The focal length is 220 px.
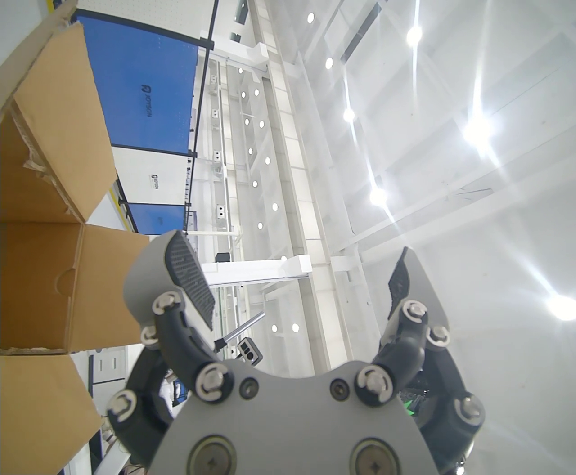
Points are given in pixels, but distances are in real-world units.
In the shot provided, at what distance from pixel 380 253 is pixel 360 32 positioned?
484.7 centimetres

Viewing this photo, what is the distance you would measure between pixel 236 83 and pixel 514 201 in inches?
360.41

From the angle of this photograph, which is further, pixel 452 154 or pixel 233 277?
pixel 233 277

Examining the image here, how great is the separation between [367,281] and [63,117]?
16.098 ft

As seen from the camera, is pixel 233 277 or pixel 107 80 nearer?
pixel 107 80

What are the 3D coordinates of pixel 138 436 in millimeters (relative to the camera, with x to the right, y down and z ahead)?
(-48, 61, 60)

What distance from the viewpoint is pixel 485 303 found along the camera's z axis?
2992 millimetres

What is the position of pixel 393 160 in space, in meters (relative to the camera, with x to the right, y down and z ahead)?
(1.851, -1.432, 3.994)

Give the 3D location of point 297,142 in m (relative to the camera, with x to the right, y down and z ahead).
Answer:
(0.078, -2.663, 6.003)

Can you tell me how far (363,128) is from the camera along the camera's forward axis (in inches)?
177.92

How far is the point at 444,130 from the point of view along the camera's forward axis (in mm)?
3280

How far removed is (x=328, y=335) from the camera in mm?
4705

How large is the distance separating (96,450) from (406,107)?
5.545 metres

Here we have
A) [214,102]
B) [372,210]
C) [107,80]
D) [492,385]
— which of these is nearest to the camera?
[107,80]

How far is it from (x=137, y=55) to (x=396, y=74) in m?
4.130

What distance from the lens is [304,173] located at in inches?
228.45

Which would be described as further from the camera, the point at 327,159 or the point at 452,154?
the point at 327,159

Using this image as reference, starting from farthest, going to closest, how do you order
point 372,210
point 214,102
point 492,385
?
point 214,102
point 372,210
point 492,385

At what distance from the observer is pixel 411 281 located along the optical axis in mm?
97

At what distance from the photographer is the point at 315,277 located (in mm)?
5051

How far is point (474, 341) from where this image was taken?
3.110 meters

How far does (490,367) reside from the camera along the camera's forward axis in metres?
2.930

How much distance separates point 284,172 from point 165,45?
15.355 feet
